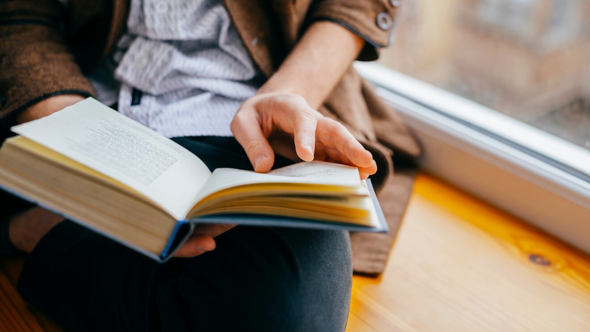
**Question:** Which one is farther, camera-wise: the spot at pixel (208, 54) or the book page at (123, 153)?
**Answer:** The more distant is the spot at pixel (208, 54).

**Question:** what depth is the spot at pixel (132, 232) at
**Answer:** 34.0 centimetres, roughly.

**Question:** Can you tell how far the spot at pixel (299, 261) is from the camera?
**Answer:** Somewhere near 38.9 centimetres.

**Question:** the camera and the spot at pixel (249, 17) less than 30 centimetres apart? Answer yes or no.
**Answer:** No

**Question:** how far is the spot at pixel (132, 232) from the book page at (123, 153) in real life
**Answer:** Around 5.4 centimetres, point to point.

